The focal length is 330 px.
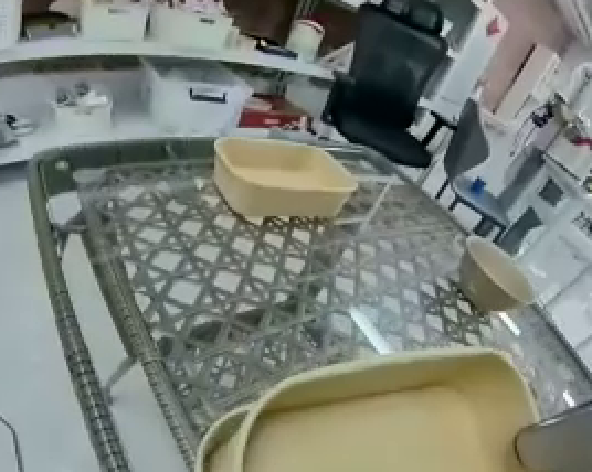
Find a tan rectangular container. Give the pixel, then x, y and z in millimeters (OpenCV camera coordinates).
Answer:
(400, 457), at (55, 101, 134)

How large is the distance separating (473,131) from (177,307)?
1.648 meters

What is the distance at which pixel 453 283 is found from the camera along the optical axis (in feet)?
1.468

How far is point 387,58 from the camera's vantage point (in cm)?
179.1

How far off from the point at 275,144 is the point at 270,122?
63.98 inches

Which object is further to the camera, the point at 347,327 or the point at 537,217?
the point at 537,217

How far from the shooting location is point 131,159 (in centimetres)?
40.7

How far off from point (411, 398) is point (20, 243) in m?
1.350

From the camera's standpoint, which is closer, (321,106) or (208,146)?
(208,146)

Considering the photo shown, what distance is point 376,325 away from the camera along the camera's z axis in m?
0.326

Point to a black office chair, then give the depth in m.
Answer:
(389,71), 1.823 m

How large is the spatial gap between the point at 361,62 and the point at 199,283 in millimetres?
1829

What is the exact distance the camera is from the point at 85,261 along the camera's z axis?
26.0 cm

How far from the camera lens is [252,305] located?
0.938 ft

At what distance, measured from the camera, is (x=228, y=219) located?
37.6cm

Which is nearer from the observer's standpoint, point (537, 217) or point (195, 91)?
point (195, 91)

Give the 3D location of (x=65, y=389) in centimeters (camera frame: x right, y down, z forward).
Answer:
(-60.0, 36.6, 66.8)

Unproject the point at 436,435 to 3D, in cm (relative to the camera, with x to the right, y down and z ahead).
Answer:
(7.5, 9.5, 14.4)

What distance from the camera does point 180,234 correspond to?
32.8cm
